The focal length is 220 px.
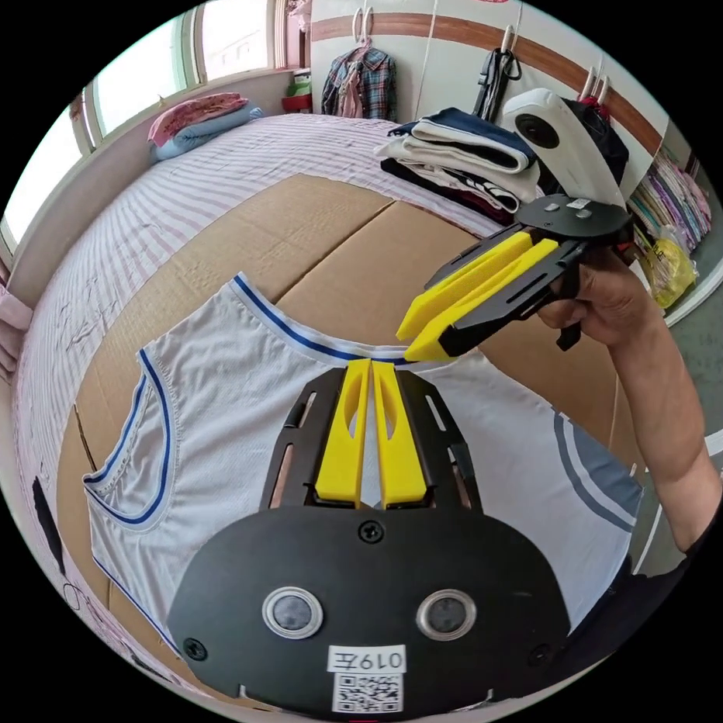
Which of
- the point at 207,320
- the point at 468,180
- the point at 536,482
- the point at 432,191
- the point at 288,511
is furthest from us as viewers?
the point at 432,191

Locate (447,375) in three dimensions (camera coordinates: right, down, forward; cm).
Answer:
(9.6, 1.5, 23.4)

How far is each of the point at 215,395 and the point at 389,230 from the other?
0.37 m

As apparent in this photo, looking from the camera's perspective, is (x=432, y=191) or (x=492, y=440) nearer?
(x=492, y=440)

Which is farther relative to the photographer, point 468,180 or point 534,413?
point 468,180

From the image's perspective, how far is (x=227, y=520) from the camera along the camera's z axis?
0.580 feet

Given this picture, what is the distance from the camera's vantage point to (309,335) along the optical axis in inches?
9.76

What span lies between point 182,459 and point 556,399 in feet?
1.65

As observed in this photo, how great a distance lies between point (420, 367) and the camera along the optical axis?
0.23m

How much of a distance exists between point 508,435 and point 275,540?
26.7 cm

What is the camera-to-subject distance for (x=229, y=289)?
0.27 meters

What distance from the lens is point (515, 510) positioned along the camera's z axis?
184 mm

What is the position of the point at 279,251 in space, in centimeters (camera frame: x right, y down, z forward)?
(-13.5, -18.0, 31.9)

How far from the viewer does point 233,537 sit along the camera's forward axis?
41 mm

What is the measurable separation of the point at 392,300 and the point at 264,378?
0.19 meters

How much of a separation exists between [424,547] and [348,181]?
641 millimetres

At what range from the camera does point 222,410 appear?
222 millimetres

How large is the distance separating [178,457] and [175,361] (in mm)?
128

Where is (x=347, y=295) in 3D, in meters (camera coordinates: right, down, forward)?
(-0.019, -0.089, 0.289)

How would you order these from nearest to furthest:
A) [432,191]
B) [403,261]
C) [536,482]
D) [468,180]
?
1. [536,482]
2. [403,261]
3. [468,180]
4. [432,191]

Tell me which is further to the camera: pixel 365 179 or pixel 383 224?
pixel 365 179

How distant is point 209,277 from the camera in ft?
0.97

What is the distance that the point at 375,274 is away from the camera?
0.30 m
